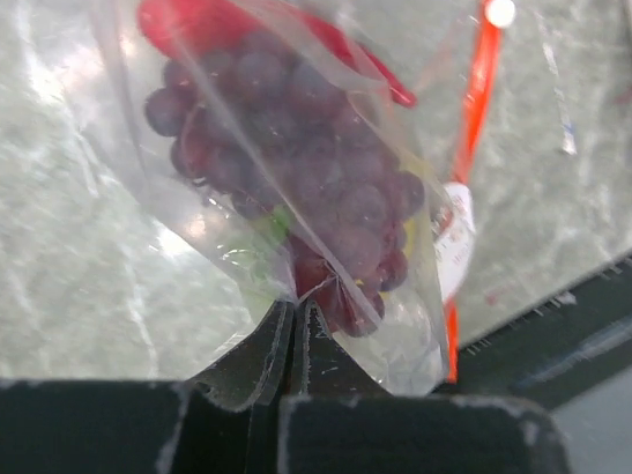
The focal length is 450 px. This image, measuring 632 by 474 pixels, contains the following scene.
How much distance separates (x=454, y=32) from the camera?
275 millimetres

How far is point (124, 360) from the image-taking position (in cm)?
31.8

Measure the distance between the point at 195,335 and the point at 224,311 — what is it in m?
0.028

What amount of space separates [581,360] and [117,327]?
0.391m

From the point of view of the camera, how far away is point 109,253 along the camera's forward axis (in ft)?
0.941

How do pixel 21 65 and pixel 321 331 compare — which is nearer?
pixel 321 331

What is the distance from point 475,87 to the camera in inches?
11.41

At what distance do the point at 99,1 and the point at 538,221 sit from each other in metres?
0.317

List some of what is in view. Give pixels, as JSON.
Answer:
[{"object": "red pepper", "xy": [187, 10]}, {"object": "purple grapes", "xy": [297, 176]}]

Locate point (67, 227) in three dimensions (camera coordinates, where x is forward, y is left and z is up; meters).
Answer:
(0.276, 0.152, 0.006)

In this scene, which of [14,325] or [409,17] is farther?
[14,325]

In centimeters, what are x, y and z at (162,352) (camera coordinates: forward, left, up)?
(32.1, 11.0, -8.3)

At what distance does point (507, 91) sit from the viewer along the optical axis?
295 millimetres

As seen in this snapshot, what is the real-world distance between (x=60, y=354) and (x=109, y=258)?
0.269 feet

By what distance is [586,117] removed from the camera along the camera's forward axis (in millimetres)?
313

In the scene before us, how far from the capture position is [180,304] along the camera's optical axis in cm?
31.0

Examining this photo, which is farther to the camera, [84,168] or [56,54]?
[84,168]

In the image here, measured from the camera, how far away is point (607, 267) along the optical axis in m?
0.369
